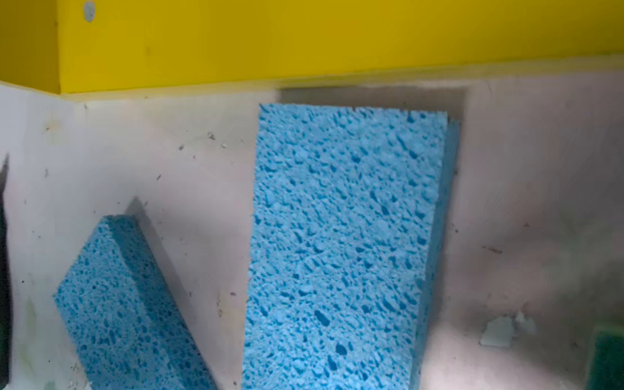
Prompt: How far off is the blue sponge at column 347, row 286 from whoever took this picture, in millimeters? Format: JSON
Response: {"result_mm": 132}

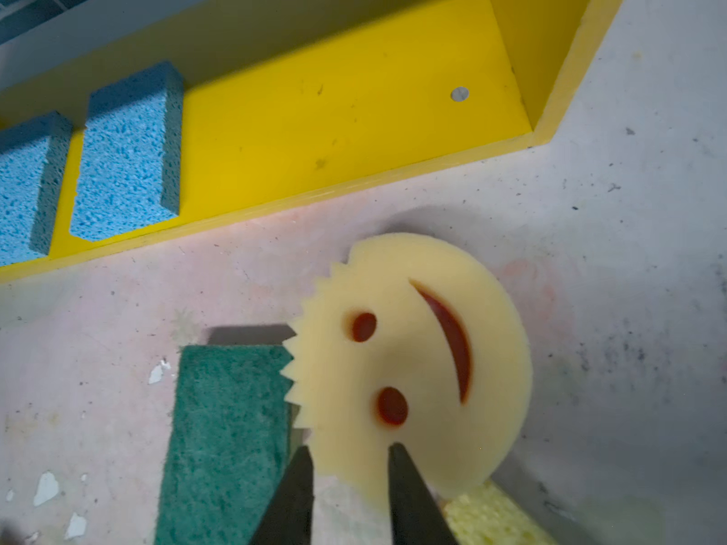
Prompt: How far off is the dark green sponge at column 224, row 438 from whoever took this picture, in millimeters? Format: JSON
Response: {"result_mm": 151}

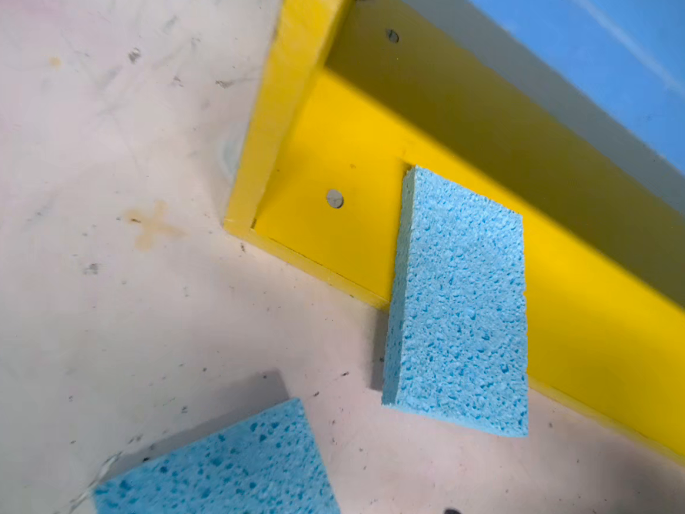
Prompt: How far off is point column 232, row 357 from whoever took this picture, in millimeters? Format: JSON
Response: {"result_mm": 169}

